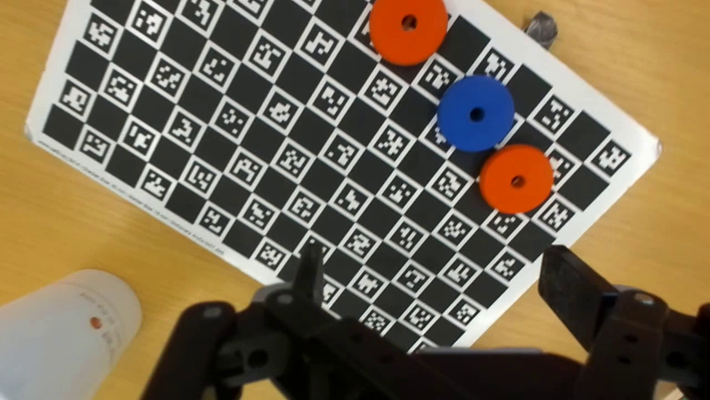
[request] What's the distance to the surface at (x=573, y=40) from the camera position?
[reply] About 217 millimeters.
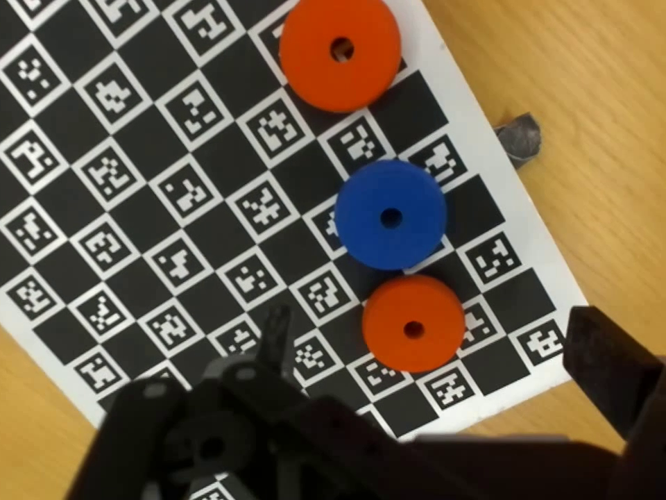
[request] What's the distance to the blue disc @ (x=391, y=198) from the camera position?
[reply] About 168 millimeters.
